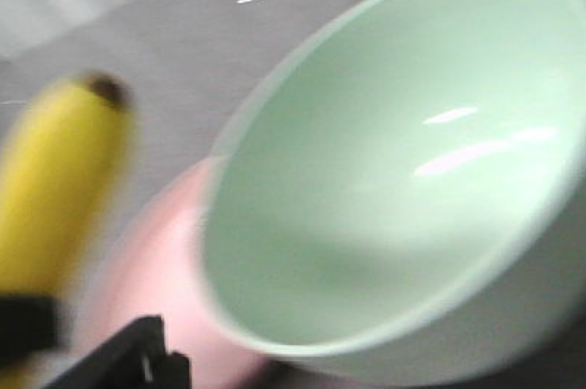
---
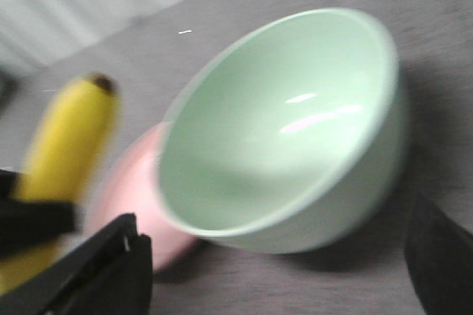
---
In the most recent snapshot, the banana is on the left.
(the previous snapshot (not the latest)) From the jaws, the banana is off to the left as seen in the photo.
